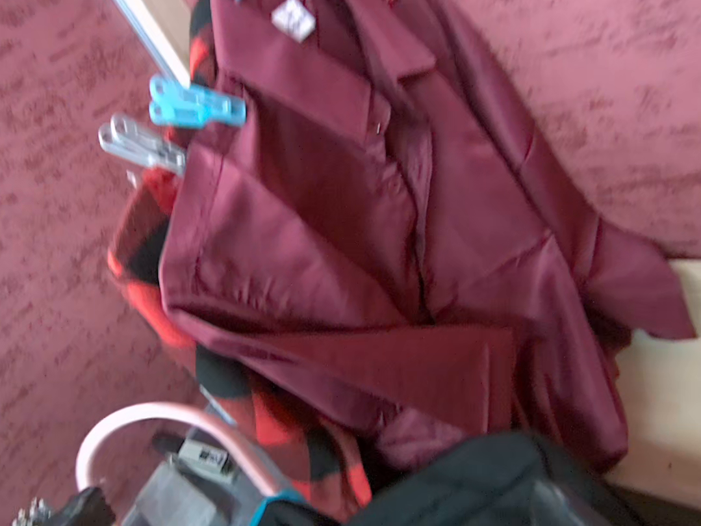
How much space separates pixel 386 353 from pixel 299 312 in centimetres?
6.5

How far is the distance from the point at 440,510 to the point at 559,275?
9.31 inches

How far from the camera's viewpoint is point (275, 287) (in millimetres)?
288

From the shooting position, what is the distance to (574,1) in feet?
1.309

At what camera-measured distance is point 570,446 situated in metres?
0.387

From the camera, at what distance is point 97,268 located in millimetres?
667

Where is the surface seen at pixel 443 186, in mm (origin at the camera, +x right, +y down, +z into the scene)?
(85, -67, 420)

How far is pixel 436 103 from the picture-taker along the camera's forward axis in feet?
1.320

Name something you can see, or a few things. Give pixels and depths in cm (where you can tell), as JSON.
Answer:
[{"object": "blue pin", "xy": [197, 105], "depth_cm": 25.5}, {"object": "pink hanger", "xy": [132, 422]}, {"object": "grey pin", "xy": [139, 142], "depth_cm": 24.8}]

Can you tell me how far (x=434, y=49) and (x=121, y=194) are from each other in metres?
0.529

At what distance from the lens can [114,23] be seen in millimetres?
665

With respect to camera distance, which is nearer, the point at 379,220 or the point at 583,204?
the point at 379,220

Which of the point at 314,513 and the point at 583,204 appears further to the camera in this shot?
the point at 583,204

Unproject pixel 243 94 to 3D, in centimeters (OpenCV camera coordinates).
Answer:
(-6.8, -9.9, 27.3)

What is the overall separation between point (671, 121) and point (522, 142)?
0.409 ft

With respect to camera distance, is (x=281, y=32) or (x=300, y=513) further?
(x=300, y=513)

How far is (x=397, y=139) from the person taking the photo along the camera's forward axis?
0.389m

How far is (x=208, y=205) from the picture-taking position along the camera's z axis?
0.808 ft
